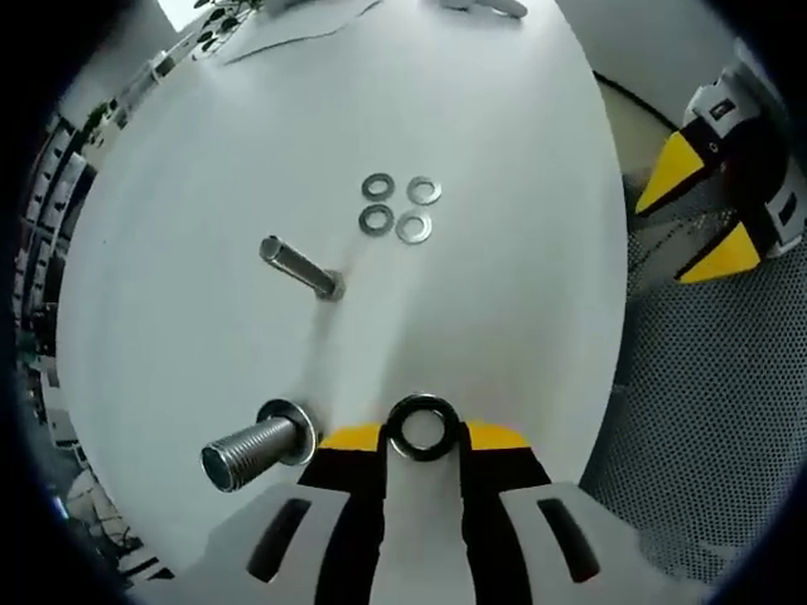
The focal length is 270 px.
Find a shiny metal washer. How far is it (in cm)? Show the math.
Location: (416, 214)
Edges: (396, 226), (431, 226)
Apparent span = 431 − 396 = 35 px
Real span ≈ 1.9 cm
Depth = focal length × real span ÷ apparent span = 270 × 1.9 ÷ 35 = 14.7 cm
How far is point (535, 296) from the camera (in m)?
0.130
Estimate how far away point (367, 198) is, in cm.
14.1
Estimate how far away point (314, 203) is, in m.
0.142
